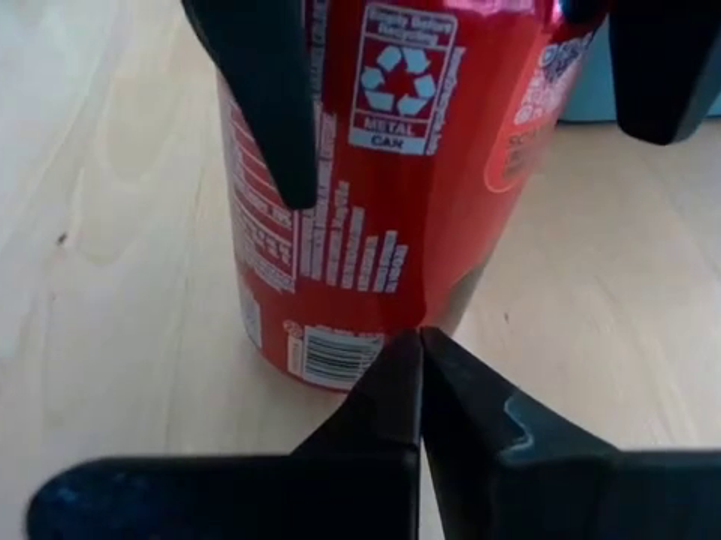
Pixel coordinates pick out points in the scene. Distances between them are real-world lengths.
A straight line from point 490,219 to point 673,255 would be 11.7 centimetres long.
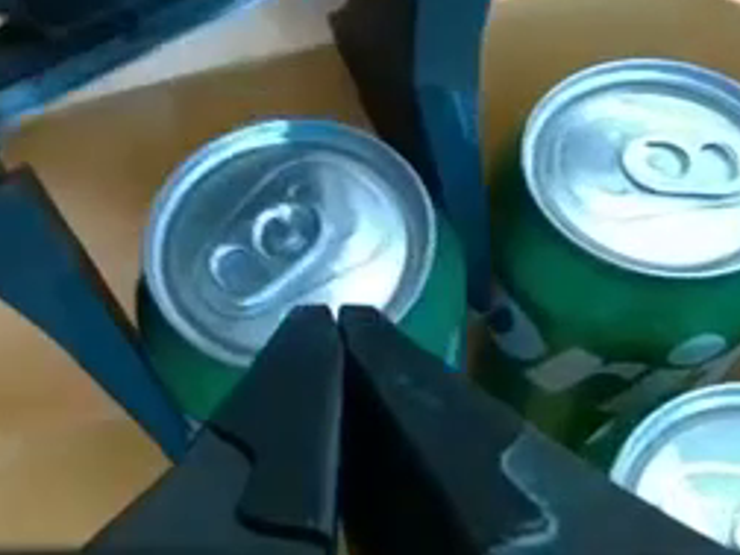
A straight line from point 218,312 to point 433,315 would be 3.8 centimetres long.
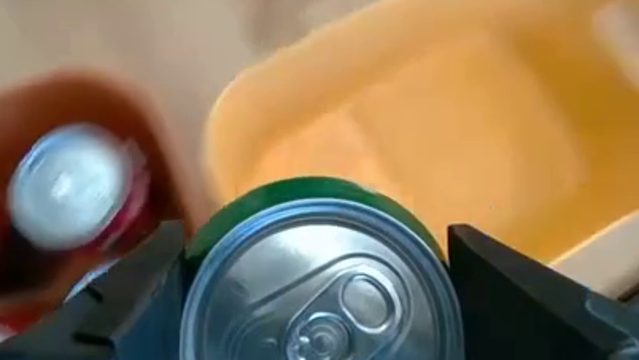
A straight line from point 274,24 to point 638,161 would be 28.0 centimetres long.
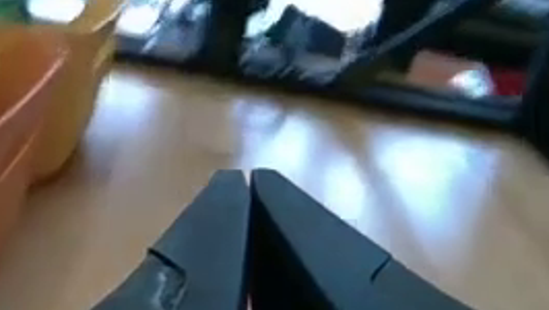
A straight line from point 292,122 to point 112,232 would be 28.3 centimetres long.
